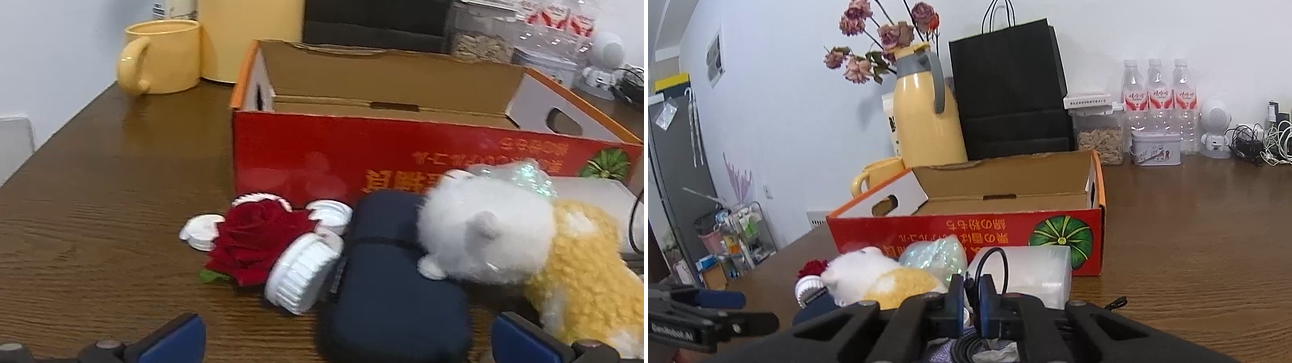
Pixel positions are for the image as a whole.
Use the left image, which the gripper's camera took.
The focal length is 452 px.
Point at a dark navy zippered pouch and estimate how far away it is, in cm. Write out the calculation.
Position in the image: (392, 291)
Edge pixels: (335, 277), (467, 297)
Span in the image = √((467 - 335)² + (297 - 277)²) = 134 px
Real span ≈ 6.7 cm
Distance from the camera = focal length × real span / span in the image = 452 × 6.7 / 134 = 22.6 cm
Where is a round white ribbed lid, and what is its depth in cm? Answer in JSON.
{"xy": [301, 274], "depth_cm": 20.7}
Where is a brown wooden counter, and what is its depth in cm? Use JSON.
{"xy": [50, 237], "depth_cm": 25.3}
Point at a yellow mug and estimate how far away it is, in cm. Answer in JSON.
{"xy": [162, 56], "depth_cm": 47.1}
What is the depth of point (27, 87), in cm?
75.3
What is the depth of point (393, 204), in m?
0.276
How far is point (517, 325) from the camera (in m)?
0.125
